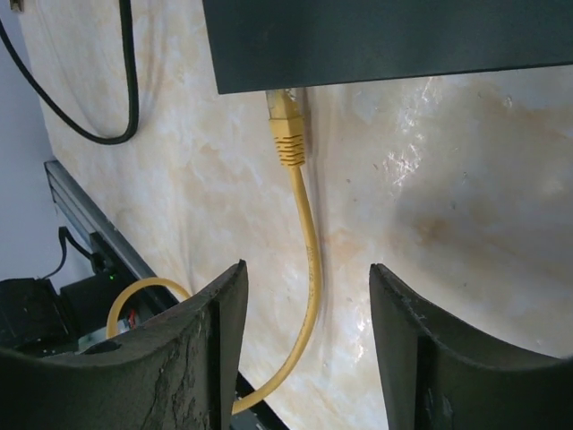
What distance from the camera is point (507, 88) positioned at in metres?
0.106

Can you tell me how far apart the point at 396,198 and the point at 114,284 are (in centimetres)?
41.3

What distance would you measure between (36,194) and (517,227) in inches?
29.40

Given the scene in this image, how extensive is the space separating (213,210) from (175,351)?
7.82 inches

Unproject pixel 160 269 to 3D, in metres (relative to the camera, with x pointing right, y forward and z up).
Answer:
(-0.122, 0.389, -0.053)

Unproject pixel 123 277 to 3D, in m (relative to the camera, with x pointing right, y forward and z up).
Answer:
(-0.190, 0.470, -0.073)

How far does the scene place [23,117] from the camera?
616 millimetres

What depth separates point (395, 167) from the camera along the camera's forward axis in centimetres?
14.5

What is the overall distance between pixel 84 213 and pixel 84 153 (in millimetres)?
125

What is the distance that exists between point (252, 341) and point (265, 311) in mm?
41

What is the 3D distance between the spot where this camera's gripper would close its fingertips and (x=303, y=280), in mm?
66

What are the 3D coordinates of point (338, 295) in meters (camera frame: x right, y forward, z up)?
(0.027, 0.193, -0.040)

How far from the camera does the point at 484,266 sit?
0.419ft

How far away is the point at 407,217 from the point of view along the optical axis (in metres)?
0.147

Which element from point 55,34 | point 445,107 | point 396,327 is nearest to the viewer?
point 396,327

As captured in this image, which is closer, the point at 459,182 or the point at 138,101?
the point at 459,182

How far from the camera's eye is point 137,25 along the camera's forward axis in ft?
0.889

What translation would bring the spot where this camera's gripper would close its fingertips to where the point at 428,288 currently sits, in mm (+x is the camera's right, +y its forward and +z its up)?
(48, 1, -8)

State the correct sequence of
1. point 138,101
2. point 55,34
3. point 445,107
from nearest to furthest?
point 445,107 → point 138,101 → point 55,34

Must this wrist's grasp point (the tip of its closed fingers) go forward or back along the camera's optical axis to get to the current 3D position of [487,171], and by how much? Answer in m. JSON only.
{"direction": "back", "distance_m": 0.031}

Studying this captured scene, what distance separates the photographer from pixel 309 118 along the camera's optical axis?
0.172 meters

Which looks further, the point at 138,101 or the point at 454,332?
the point at 138,101

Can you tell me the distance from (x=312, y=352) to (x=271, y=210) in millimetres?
87

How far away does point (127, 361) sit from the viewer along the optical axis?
0.061 metres

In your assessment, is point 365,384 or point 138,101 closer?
point 365,384

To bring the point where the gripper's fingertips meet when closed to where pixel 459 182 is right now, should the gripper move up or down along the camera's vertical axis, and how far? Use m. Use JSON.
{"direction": "up", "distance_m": 0.033}

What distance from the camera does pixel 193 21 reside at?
0.719 feet
